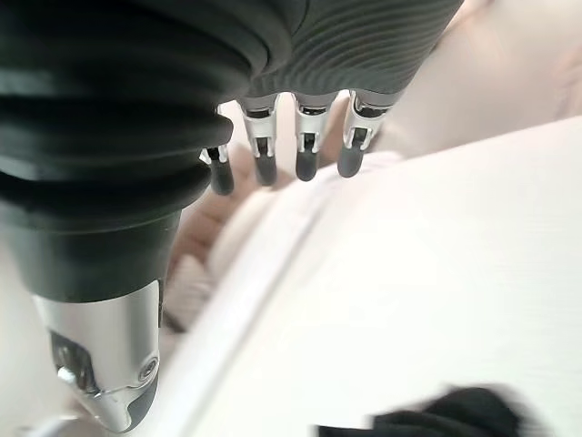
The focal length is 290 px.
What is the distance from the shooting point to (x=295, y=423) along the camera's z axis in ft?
1.645

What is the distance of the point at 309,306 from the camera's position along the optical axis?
2.174 feet

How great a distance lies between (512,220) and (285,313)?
0.512 m

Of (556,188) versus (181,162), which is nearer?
(181,162)

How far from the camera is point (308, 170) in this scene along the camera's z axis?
17.7 cm

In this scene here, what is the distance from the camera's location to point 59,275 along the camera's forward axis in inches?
2.23

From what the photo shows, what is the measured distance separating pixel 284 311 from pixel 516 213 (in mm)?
534

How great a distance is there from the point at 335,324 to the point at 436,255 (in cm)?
22.1

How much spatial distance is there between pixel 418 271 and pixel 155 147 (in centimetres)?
47.7

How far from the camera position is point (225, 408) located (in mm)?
752

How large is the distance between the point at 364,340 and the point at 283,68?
0.472m

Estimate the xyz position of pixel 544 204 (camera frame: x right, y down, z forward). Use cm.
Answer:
(33.1, -3.2, 35.9)

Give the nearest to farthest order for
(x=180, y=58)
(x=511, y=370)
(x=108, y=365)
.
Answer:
1. (x=180, y=58)
2. (x=108, y=365)
3. (x=511, y=370)

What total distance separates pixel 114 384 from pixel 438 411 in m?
0.320

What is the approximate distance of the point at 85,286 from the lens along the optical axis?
2.33 inches

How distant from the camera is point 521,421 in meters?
0.266

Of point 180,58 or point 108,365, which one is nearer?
point 180,58

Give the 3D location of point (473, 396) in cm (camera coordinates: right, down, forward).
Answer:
(19.6, 16.7, 28.9)

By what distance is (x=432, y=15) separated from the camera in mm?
65

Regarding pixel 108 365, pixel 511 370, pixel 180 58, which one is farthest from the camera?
pixel 511 370

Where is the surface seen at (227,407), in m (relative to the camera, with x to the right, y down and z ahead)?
(-0.130, 0.457, 0.744)

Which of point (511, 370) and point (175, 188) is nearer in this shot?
point (175, 188)

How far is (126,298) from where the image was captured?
66mm
